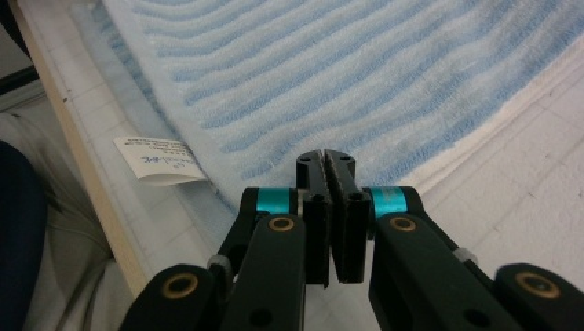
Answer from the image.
The towel @ 345,76 is at a depth of 163 millimeters.
Comparing the point at 95,53 and the white care label @ 157,160, the smaller distance from the camera belongs to the white care label @ 157,160.
The scene depth at the point at 486,102 is 150 millimeters.
From the camera's viewpoint, the farther of the point at 201,47 and the point at 251,98 is the point at 201,47.
The camera sees the point at 76,302 at a depth of 221 millimeters.
